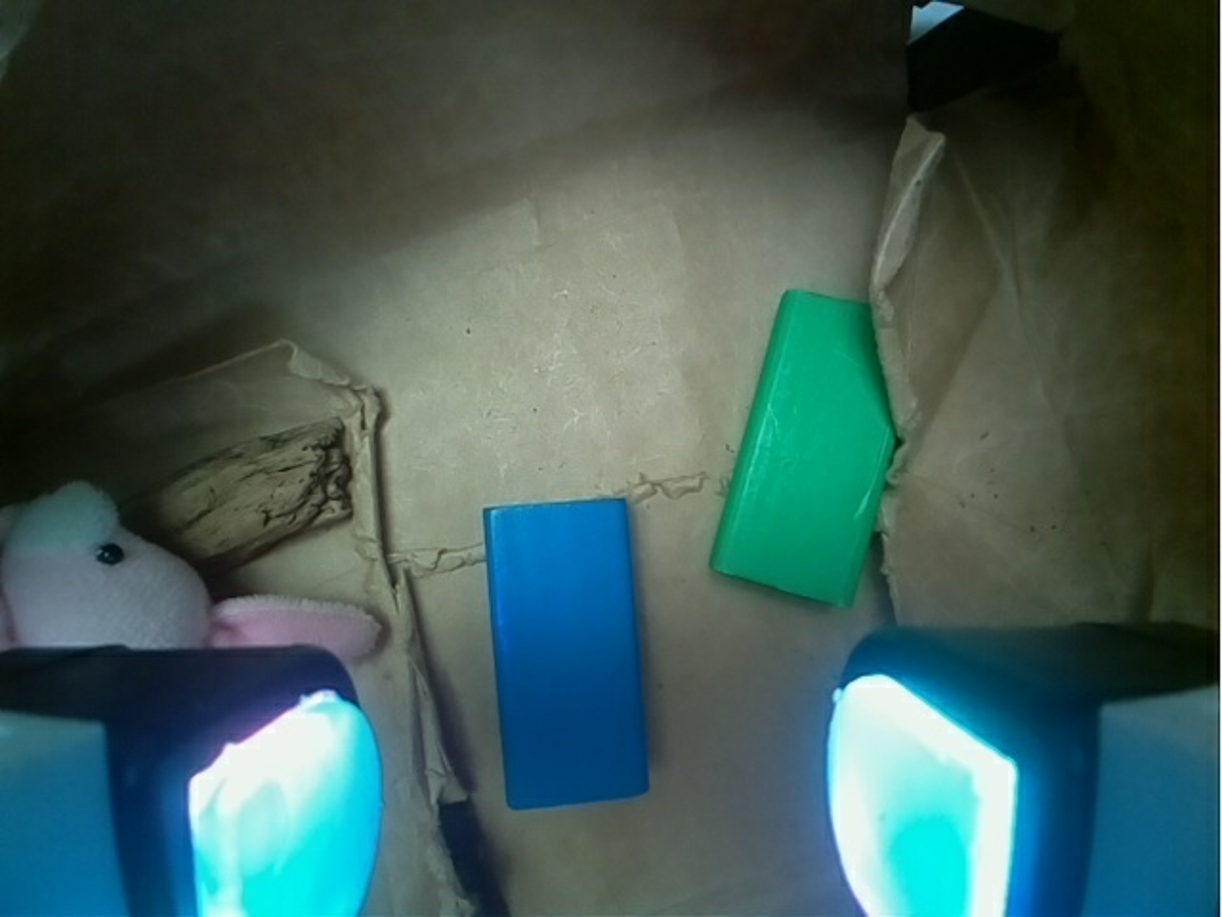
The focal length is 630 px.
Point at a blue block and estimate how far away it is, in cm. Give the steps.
Location: (562, 650)
Endpoints: (556, 503), (580, 802)
Apparent size = sqrt((580 - 556)**2 + (802 - 503)**2) = 300 px
Physical size ~ 6.0 cm
Depth = focal length * physical size / apparent size = 630 * 6.0 / 300 = 12.6 cm
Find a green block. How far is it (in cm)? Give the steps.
Location: (806, 449)
Endpoints: (780, 589), (856, 302)
Apparent size = sqrt((856 - 780)**2 + (589 - 302)**2) = 297 px
Physical size ~ 6.0 cm
Depth = focal length * physical size / apparent size = 630 * 6.0 / 297 = 12.7 cm
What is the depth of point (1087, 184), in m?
0.121
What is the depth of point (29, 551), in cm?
9.9
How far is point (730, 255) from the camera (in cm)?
14.4
